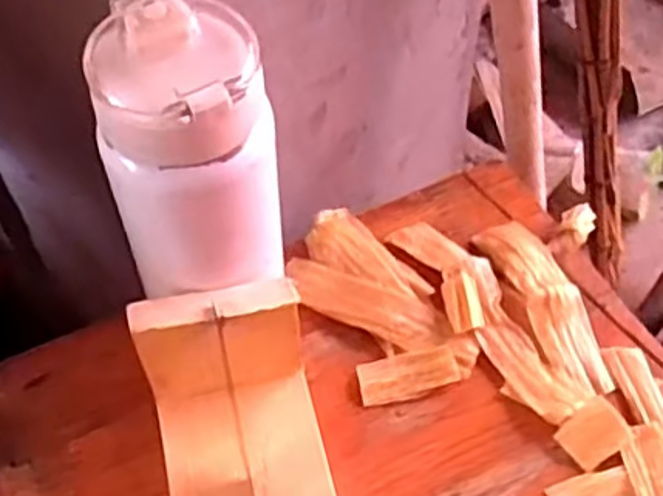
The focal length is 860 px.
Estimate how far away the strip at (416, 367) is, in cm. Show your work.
Endpoints: (358, 387), (477, 356)
True size ≈ 6.5 cm
Apparent size = √((477 - 358)² + (387 - 356)²) = 123 px
Depth = focal length · true size / apparent size = 860 · 6.5 / 123 = 45.4 cm
